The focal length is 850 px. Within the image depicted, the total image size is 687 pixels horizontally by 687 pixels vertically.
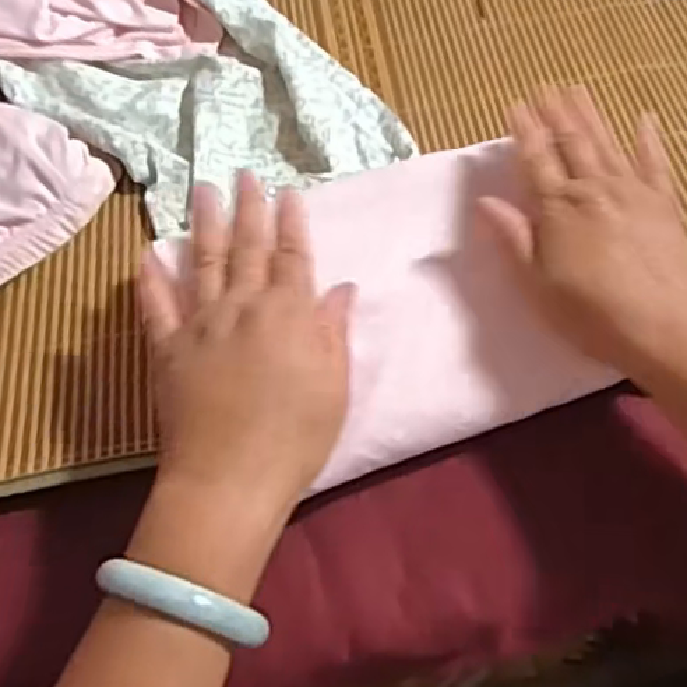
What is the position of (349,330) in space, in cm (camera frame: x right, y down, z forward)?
(0.5, -1.0, 46.7)

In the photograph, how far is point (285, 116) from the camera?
0.57 meters

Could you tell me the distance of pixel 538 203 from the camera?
440 mm

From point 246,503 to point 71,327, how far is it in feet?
0.68

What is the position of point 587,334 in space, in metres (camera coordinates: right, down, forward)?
(0.120, -0.006, 0.410)

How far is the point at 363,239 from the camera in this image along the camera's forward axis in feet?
1.58

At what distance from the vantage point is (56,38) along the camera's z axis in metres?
0.59

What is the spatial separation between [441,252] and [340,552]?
16.7 cm

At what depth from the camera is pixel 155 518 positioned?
391mm

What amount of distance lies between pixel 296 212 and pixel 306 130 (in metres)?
0.11

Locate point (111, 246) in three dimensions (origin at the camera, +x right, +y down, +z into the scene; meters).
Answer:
(-0.144, -0.066, 0.557)

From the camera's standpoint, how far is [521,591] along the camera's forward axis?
1.498 ft

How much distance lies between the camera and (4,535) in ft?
1.59

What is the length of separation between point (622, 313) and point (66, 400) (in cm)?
30.9

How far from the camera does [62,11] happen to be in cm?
61.0

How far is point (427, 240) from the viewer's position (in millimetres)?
485
